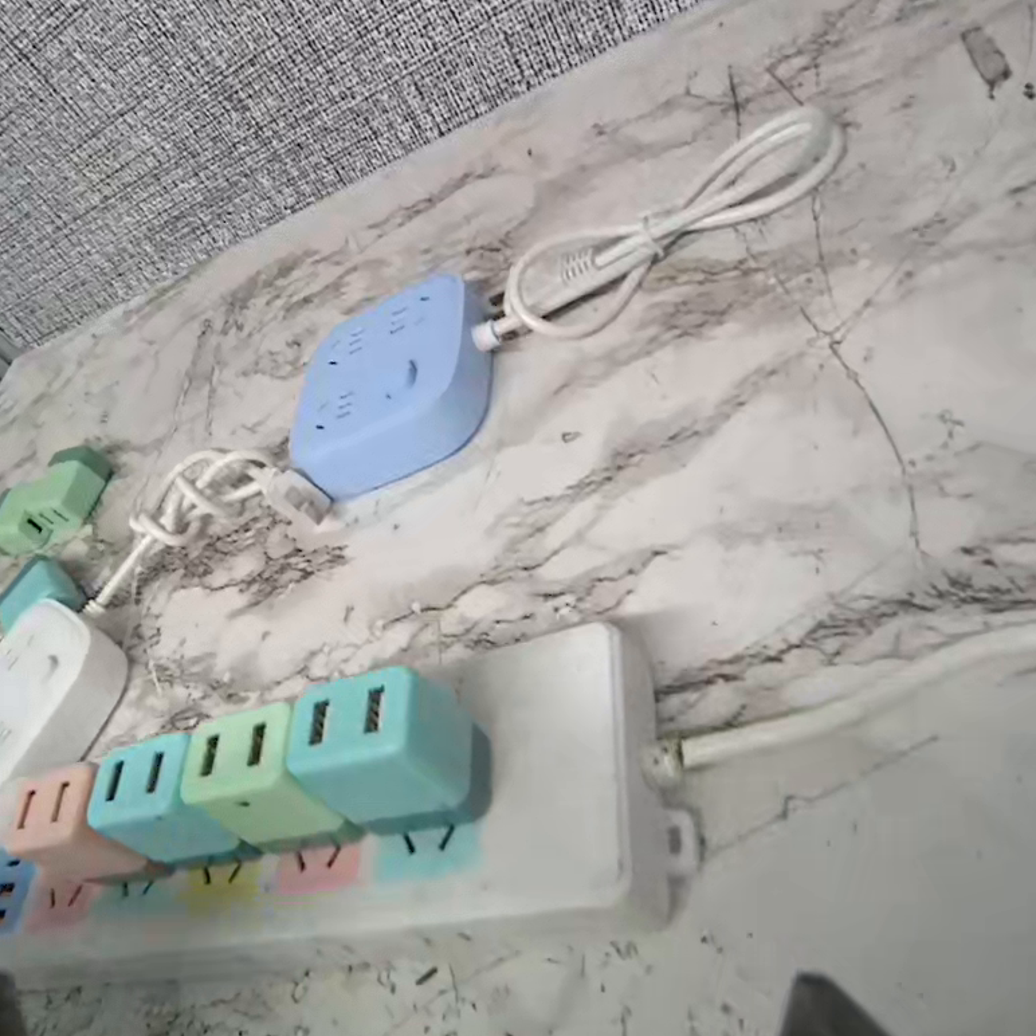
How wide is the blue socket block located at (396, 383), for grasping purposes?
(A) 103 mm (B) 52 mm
A
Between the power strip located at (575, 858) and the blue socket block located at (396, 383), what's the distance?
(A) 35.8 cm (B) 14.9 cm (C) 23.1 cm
C
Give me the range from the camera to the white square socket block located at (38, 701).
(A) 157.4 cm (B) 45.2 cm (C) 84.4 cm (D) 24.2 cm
B
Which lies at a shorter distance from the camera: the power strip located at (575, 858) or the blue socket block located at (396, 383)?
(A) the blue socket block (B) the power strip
B
